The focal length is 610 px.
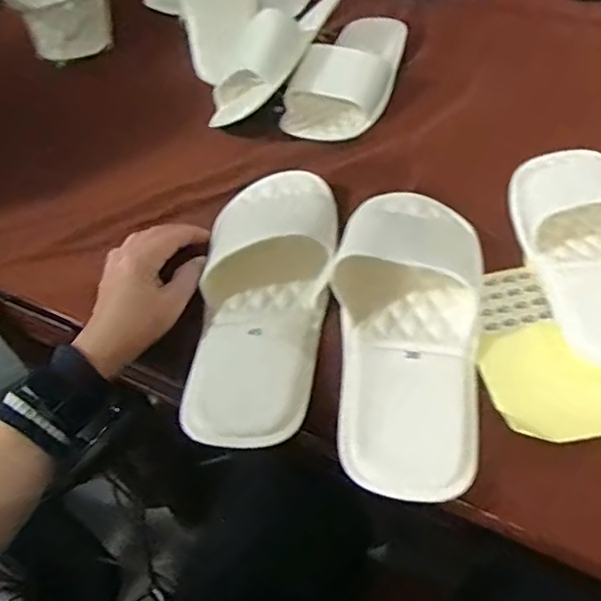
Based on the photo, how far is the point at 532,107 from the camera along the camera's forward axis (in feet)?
2.224

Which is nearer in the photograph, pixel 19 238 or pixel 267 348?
pixel 267 348

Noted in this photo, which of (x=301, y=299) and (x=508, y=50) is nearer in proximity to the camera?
(x=301, y=299)

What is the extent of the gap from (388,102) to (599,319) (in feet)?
1.096

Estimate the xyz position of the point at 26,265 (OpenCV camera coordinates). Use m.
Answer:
(-0.290, -0.037, 0.641)

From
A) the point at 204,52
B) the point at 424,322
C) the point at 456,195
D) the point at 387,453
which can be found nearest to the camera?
the point at 387,453

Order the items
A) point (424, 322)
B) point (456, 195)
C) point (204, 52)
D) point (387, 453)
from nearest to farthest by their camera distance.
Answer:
1. point (387, 453)
2. point (424, 322)
3. point (456, 195)
4. point (204, 52)

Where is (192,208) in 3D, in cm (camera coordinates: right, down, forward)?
(-10.9, -9.3, 61.1)

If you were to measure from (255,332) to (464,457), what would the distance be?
179 mm

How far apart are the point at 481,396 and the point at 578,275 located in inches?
5.25

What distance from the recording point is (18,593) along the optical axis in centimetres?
67.4

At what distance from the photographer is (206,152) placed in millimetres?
677

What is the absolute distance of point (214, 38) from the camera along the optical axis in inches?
26.97

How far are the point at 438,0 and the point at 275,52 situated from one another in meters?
0.291

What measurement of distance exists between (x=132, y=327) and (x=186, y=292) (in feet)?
0.184

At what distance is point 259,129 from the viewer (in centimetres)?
66.0

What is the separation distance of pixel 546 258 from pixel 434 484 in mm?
218

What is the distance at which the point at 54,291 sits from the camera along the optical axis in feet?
2.226

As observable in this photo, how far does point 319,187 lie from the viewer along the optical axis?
0.572m

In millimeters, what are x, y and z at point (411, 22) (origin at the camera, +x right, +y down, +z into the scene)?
(137, -345, 753)

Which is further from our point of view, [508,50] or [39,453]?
[508,50]

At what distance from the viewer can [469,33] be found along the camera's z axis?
729 millimetres

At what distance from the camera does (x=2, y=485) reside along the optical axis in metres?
0.424
